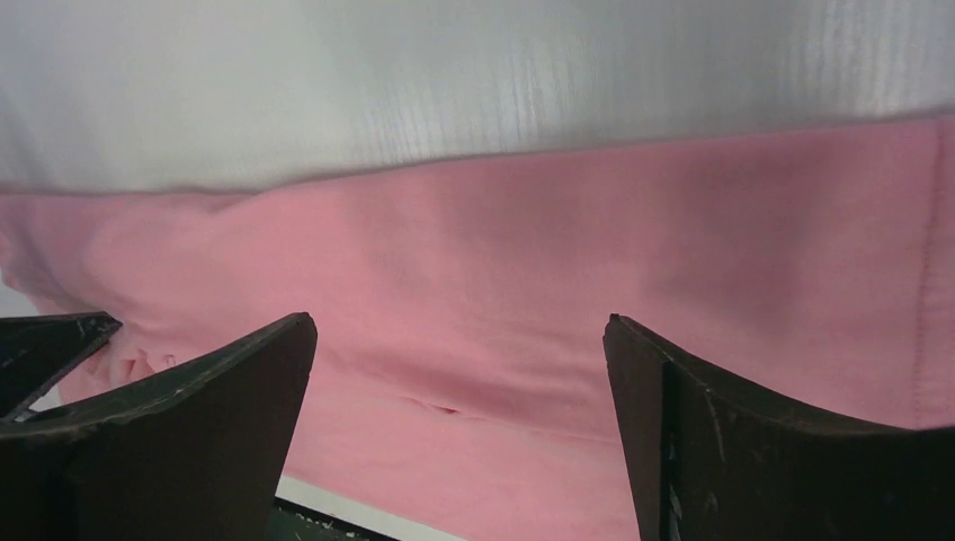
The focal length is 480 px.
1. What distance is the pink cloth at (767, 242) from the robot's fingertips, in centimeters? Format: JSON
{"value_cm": 9.7}
